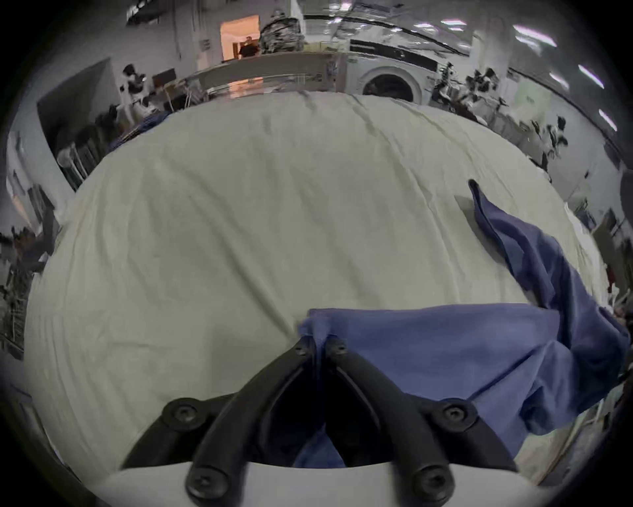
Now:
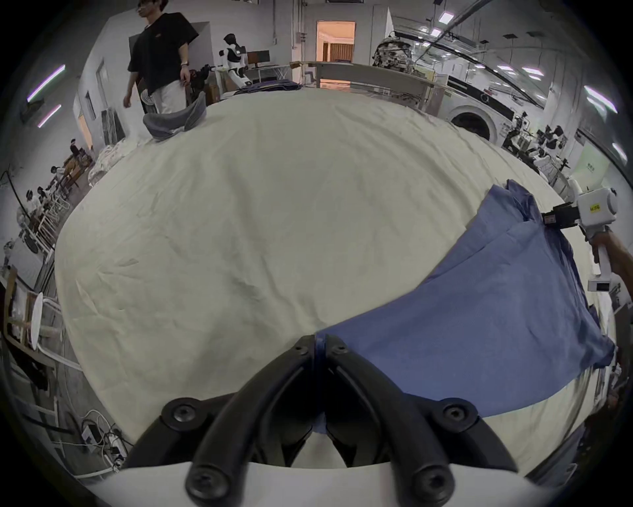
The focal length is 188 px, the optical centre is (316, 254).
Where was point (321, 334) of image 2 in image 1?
moved
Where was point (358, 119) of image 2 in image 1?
[165, 169]
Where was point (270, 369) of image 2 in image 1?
on the gripper
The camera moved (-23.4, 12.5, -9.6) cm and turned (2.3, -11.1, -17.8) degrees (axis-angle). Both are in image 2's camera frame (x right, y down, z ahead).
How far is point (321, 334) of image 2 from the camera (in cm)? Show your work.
Same point in image 1: it moved, so can't triangulate
Estimated depth ≈ 11.7 cm
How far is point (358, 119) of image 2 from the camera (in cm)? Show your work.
Same point in image 1: (165, 169)
Lens distortion: too large to triangulate
Estimated depth ≈ 34.8 cm
